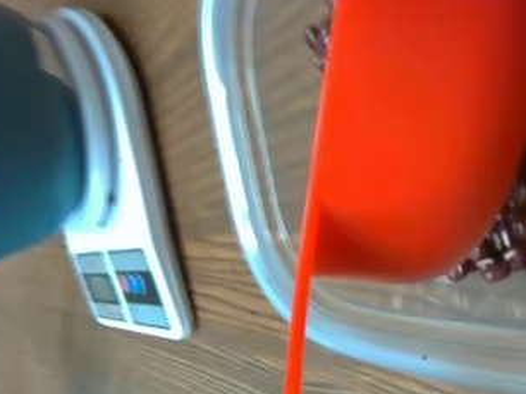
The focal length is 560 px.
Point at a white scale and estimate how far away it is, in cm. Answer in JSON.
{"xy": [117, 227], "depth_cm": 36.2}
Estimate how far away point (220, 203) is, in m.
0.305
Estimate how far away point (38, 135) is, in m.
0.298
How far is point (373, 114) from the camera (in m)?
0.091
